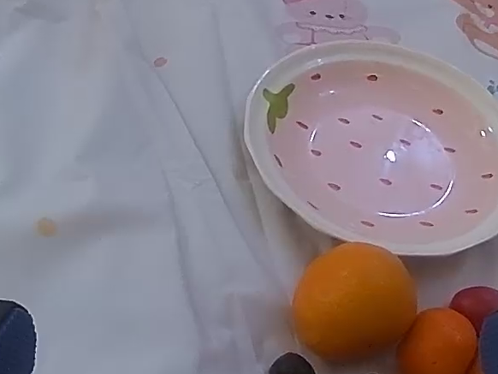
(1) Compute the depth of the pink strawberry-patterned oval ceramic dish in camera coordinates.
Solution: 375 millimetres
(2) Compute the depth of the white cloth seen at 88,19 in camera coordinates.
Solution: 412 millimetres
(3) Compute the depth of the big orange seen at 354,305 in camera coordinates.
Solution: 238 millimetres
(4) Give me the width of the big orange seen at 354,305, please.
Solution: 62 millimetres
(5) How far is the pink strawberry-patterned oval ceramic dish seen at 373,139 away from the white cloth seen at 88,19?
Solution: 248 millimetres
